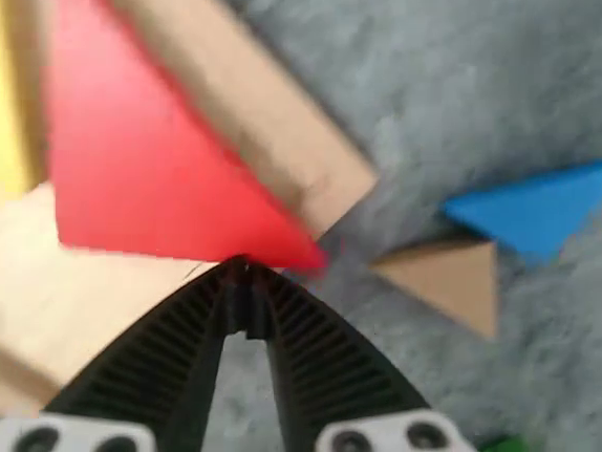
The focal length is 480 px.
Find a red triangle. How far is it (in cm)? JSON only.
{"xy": [138, 169], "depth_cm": 11.8}
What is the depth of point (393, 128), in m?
0.125
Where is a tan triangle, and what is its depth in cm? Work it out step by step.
Location: (447, 275)
Edges: (431, 304), (470, 238)
Size in the image = √((470 − 431)² + (304 − 238)²) = 77 px
True size ≈ 2.2 cm
Distance from the camera = focal length × true size ÷ size in the image = 480 × 2.2 ÷ 77 = 13.7 cm
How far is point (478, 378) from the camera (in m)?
0.156
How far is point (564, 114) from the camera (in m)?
0.127
